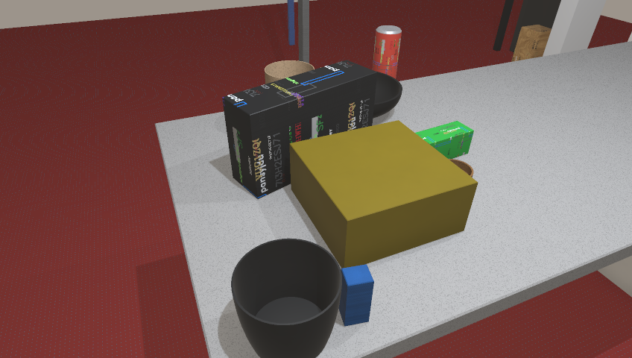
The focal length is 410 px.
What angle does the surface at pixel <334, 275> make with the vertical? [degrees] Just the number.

3

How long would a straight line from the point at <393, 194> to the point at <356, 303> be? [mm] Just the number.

137

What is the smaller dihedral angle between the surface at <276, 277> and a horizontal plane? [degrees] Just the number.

82

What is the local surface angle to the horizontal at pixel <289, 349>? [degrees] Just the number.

83

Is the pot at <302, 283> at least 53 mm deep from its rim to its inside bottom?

yes

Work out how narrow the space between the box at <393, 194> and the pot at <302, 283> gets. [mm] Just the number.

49

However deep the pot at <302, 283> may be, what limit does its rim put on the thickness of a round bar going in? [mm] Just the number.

98

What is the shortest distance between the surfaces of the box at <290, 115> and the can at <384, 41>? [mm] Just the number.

195

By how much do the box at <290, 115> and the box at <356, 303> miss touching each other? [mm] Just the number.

219

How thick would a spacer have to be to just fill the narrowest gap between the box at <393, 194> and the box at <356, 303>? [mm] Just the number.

49

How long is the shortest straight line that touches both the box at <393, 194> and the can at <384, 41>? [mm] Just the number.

280

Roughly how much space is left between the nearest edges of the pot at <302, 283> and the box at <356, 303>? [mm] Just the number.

6

